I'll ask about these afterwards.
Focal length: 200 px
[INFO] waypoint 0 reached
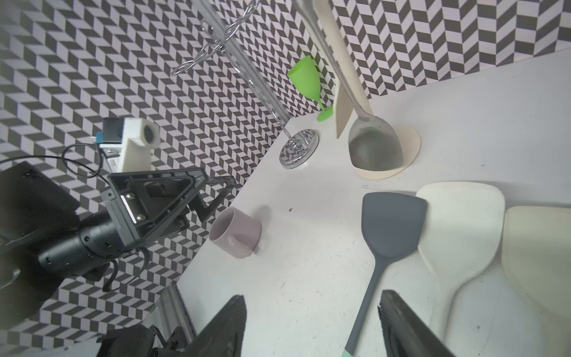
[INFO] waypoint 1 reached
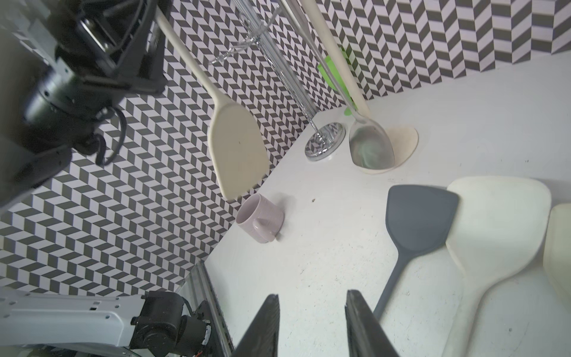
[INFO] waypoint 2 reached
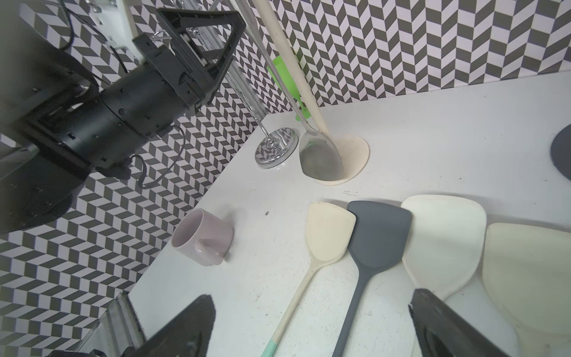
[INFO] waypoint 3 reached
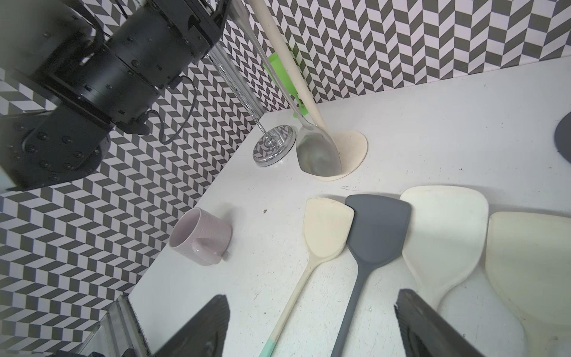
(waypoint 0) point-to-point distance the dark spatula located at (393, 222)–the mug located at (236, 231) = 32.5 centimetres.
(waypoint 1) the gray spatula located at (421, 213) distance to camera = 27.9 centimetres.
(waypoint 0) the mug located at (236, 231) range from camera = 45.5 centimetres.
